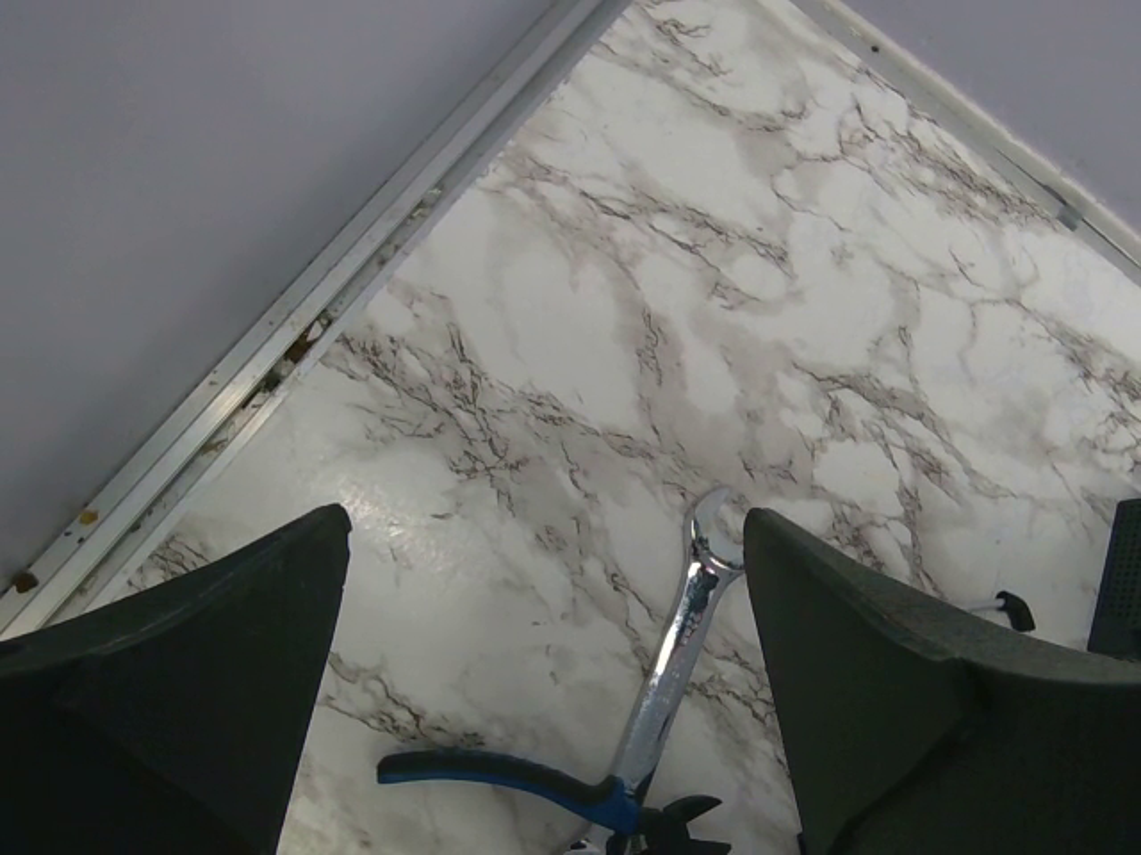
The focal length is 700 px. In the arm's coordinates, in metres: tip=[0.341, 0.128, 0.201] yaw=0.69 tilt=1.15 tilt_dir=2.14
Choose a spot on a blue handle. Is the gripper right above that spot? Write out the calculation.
Blue handle: at (603, 802)
Going straight down, the gripper lands at: (457, 578)
Offset right in the image ≈ 0.067 m
Offset up in the image ≈ -0.095 m
Image right, in the arm's axes = (cos(yaw), sin(yaw)) = (cos(0.69), sin(0.69)) = (0.771, 0.637)
Image up, in the arm's axes = (-sin(yaw), cos(yaw)) = (-0.637, 0.771)
Move = offset right × image right + offset up × image up = 0.067 × (0.771, 0.637) + (-0.095) × (-0.637, 0.771) = (0.112, -0.031) m
Goal = tip + move = (0.341, 0.128) + (0.112, -0.031) = (0.453, 0.097) m
Distance to move = √(0.112² + (-0.031)²) = 0.116 m
Lined up (within 0.02 m)? 0.116 ≥ 0.02, so no
